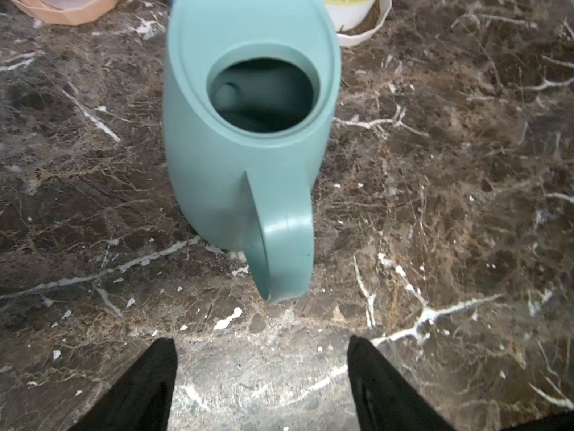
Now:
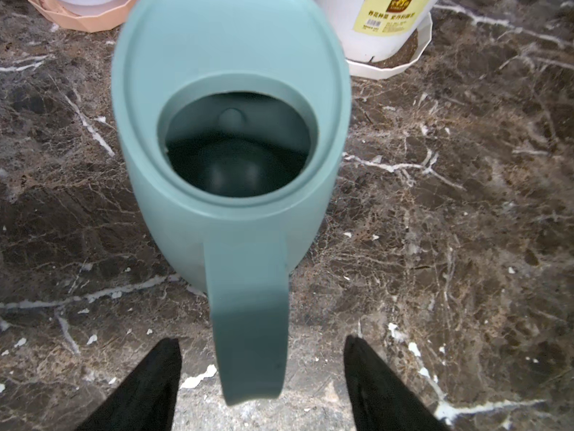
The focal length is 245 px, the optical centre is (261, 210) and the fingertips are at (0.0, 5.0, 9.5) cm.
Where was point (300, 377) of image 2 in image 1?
[311, 306]
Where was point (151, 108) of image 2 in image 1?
[201, 69]
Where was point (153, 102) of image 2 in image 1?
[201, 65]
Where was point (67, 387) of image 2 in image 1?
[116, 344]
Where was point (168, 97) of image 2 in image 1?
[214, 61]
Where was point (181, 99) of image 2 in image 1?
[220, 65]
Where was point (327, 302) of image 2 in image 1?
[326, 243]
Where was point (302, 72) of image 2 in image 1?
[304, 39]
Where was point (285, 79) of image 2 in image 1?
[291, 43]
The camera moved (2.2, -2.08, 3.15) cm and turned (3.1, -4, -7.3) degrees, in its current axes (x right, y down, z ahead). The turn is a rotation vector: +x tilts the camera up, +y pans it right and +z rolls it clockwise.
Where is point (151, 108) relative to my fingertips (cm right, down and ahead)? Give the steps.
Match in image 1: (201, 69)
Lens distortion: small
Without the rotation = (201, 69) rotated by (-3.1, 4, 7.3) degrees = (237, 83)
Shift in x = 237 - 151 = 86 px
Pixels from centre = 237 - 261 = -24 px
Depth = (focal length * move right - pixels from centre * move ahead) / shift = (245 * 2.2 - (-24) * 3.15) / 86 = (539 - (-75.6)) / 86 = 614.6 / 86 = 7.1 cm
Right of the camera ≈ -3.2 cm
Down from the camera ≈ -2.8 cm
Offset = (right, down, depth) - fingertips = (-3.2, -2.8, 7.1) - (0.0, 5.0, 9.5) = (-3.2, -7.8, -2.4) cm
Would closing now pinch that exact spot? no
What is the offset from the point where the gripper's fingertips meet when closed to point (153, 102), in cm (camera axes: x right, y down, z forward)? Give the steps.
Match in image 1: (201, 65)
Lens distortion: small
Without the rotation = (201, 65) rotated by (-3.1, 4, 7.3) degrees = (238, 79)
Shift in x = 238 - 153 = 85 px
Pixels from centre = 238 - 261 = -23 px
Depth = (focal length * move right - pixels from centre * move ahead) / shift = (245 * 2.2 - (-23) * 3.15) / 85 = (539 - (-72.45)) / 85 = 611.45 / 85 = 7.2 cm
Right of the camera ≈ -3.2 cm
Down from the camera ≈ -3.0 cm
Offset = (right, down, depth) - fingertips = (-3.2, -3.0, 7.2) - (0.0, 5.0, 9.5) = (-3.2, -8.0, -2.3) cm
Would closing now pinch that exact spot? no
